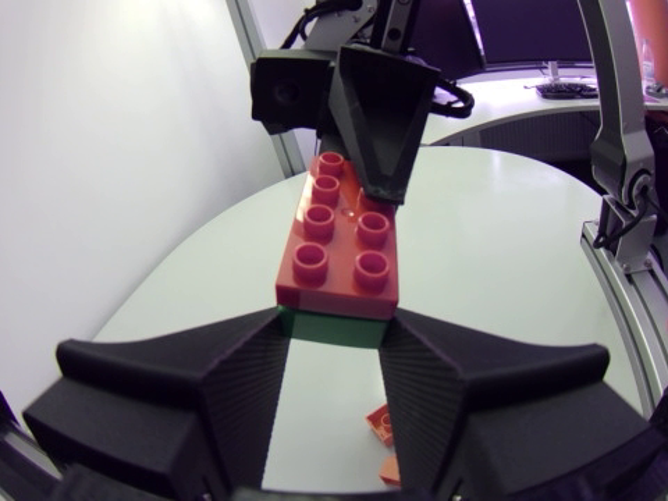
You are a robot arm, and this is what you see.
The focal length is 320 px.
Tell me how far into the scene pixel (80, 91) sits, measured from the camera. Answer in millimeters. Around 467 mm.
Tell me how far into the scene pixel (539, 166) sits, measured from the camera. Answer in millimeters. Around 572 mm.
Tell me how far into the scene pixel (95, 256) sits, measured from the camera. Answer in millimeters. Around 544 mm.
